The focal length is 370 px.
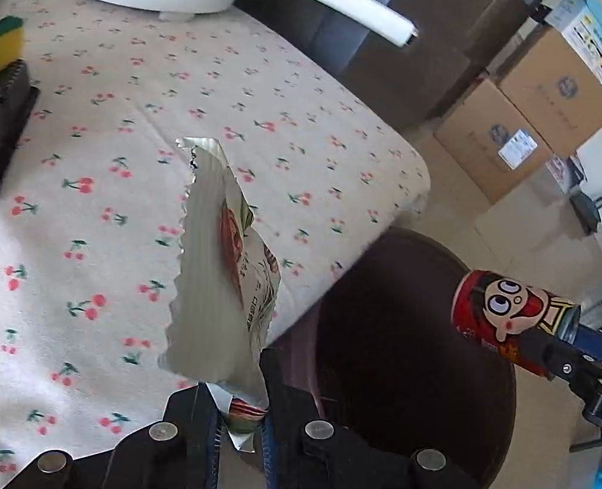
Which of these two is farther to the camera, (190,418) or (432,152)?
(432,152)

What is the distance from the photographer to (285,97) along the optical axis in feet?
1.042

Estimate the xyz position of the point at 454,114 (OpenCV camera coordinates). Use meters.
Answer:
(0.537, -0.446, 1.117)

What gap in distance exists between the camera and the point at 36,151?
0.169m

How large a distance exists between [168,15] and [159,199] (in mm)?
265

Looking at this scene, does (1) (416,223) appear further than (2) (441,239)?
No

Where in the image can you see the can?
(515, 317)

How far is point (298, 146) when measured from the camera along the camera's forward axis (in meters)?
0.280

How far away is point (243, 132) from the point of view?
260mm

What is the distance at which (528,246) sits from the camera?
1.202m

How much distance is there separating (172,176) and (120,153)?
0.036 meters

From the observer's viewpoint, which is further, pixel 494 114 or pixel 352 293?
pixel 494 114

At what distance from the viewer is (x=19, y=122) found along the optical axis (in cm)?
16.7

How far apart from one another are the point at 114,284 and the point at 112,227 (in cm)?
3.3

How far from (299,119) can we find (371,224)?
11.4 cm

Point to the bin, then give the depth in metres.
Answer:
(402, 341), 0.436 metres

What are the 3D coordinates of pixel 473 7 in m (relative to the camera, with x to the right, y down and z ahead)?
(0.395, -0.510, 0.600)

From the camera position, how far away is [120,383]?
0.132 meters

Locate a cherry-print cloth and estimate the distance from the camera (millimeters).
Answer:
[15,282], 130 millimeters

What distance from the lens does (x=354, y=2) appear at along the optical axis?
353mm

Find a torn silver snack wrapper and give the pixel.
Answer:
(220, 275)
